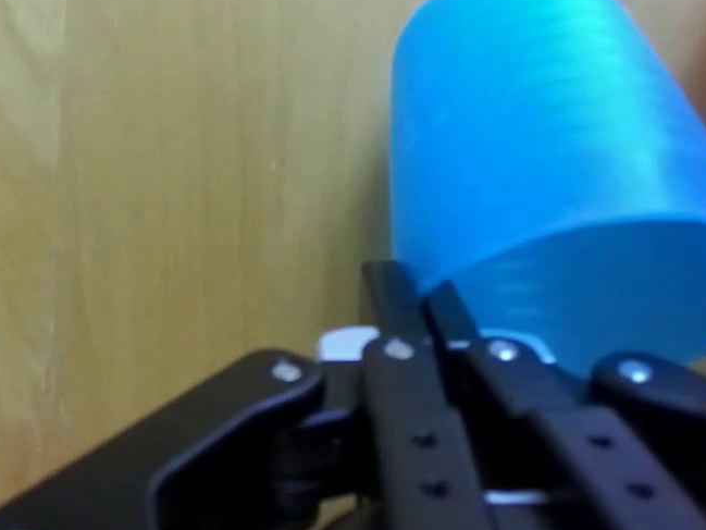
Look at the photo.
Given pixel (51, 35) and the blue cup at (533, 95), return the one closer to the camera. blue cup at (533, 95)
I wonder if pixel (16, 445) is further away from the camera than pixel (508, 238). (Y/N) Y
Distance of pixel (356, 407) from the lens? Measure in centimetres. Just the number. 12.3
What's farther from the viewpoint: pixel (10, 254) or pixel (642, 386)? pixel (10, 254)
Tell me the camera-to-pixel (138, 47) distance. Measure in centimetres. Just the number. 24.7
